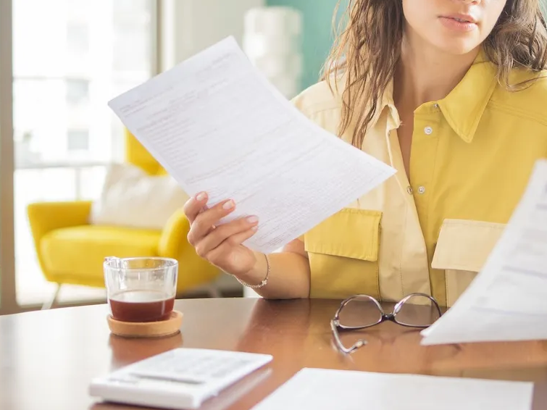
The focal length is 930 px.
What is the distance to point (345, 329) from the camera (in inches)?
52.7

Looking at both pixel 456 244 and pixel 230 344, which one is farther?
pixel 456 244

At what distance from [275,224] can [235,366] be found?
35 centimetres

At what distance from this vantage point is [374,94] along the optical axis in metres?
1.72

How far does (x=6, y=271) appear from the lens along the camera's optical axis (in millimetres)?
5143

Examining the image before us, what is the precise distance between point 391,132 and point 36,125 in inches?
149

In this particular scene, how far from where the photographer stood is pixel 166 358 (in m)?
1.17

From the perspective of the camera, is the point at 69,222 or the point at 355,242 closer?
the point at 355,242

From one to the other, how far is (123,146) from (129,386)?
4.22 meters

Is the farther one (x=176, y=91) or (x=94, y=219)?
(x=94, y=219)

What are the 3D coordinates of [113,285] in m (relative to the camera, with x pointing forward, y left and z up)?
(1.36, 0.23, -0.11)

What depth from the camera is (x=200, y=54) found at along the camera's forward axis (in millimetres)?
1251

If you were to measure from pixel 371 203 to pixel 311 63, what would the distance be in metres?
3.50

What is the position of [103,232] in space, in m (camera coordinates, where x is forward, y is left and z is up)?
(4.48, 0.79, -0.13)

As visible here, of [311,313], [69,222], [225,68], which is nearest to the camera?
[225,68]

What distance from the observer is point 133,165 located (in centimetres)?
477

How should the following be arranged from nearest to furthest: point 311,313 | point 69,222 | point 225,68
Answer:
1. point 225,68
2. point 311,313
3. point 69,222

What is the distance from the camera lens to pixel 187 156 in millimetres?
1325

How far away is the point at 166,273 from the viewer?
1357 mm

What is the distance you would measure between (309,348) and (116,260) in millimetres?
311

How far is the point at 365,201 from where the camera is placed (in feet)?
5.45

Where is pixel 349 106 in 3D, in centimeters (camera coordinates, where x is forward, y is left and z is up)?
(174, -14, 18)

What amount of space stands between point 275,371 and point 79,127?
14.1 feet
